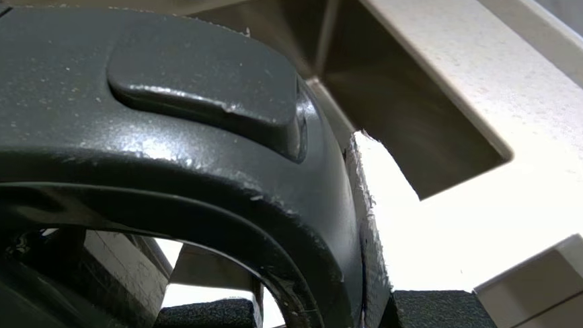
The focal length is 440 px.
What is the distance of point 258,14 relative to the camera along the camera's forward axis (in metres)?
0.673

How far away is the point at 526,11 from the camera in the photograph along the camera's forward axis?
0.608 m

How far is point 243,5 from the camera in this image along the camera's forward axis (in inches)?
25.86

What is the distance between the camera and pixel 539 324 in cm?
54.0

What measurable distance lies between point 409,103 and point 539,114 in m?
0.158

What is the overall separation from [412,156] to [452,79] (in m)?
0.127

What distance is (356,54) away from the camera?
2.278 ft

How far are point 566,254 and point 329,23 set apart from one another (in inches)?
18.60

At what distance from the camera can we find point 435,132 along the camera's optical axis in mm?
598

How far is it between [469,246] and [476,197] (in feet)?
0.203

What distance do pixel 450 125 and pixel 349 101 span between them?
0.734ft

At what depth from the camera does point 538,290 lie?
52.3 cm

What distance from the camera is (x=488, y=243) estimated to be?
44.8 centimetres

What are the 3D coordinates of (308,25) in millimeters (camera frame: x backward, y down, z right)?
(-734, -229, 29)

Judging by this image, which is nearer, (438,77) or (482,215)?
(482,215)

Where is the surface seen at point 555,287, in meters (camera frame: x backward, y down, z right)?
(-0.501, 0.138, 0.295)

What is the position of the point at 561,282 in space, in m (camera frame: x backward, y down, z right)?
(-0.494, 0.131, 0.297)

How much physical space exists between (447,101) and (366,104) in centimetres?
16.8

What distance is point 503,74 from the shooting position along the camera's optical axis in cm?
59.8
